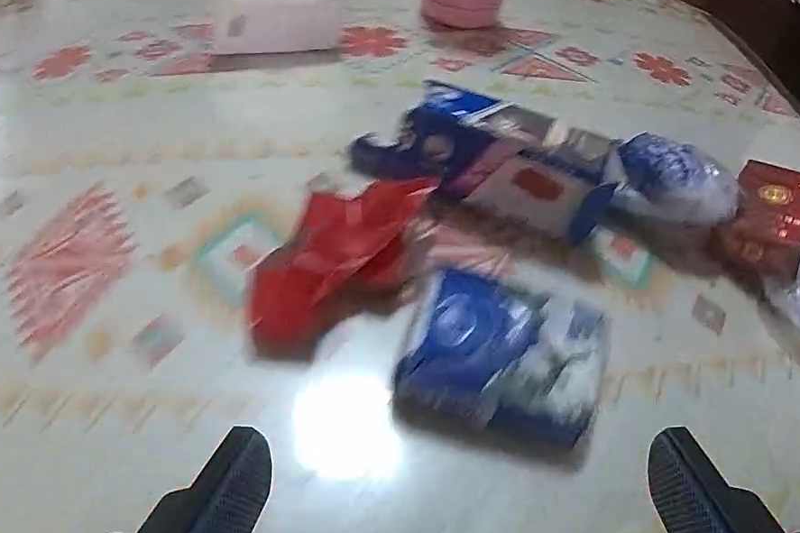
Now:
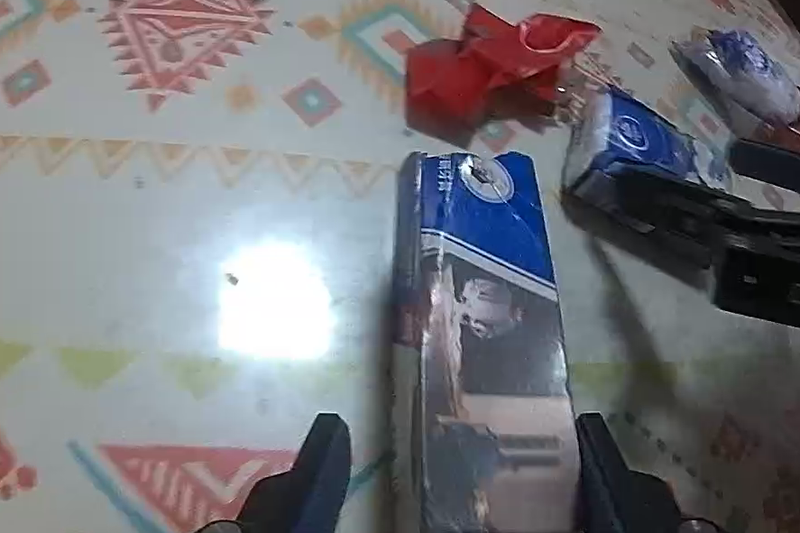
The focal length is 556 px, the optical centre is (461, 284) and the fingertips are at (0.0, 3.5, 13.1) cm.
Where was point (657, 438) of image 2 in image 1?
out of view
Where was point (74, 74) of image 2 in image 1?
out of view
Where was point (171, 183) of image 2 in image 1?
[47, 430]
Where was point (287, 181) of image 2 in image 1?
[128, 424]
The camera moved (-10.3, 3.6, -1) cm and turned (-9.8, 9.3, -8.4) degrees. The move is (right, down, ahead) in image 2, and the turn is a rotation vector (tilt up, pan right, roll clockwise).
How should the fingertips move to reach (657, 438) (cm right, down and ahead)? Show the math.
Match in image 1: out of view, so can't triangulate
Estimated depth ≈ 18.0 cm
Right of the camera ≈ 6.8 cm
Down from the camera ≈ 5.4 cm
Offset = (right, down, depth) − fingertips = (6.8, 5.4, 18.0) − (0.0, 3.5, 13.1) = (6.8, 1.9, 4.9) cm
Between the fingers? no
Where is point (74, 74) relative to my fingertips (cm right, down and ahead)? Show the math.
Match in image 1: out of view, so can't triangulate
Estimated depth ≈ 15.7 cm
Right of the camera ≈ -14.3 cm
Down from the camera ≈ -7.7 cm
Offset = (right, down, depth) − fingertips = (-14.3, -7.7, 15.7) − (0.0, 3.5, 13.1) = (-14.3, -11.2, 2.6) cm
Between the fingers? no
